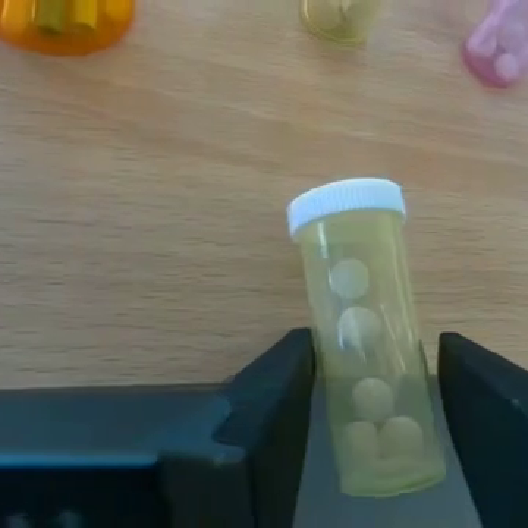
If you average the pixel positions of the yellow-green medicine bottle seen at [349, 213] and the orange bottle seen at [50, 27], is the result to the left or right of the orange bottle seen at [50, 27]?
Right.
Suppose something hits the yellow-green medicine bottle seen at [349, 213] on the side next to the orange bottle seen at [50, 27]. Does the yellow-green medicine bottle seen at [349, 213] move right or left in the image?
Right.
